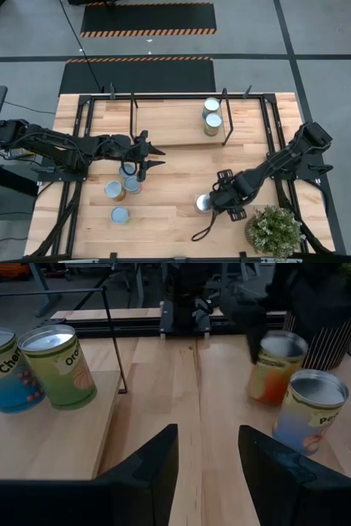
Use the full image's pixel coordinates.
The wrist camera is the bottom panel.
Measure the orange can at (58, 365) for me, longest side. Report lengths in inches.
roughly 4.2 inches
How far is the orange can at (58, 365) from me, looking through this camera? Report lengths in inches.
roughly 11.3 inches
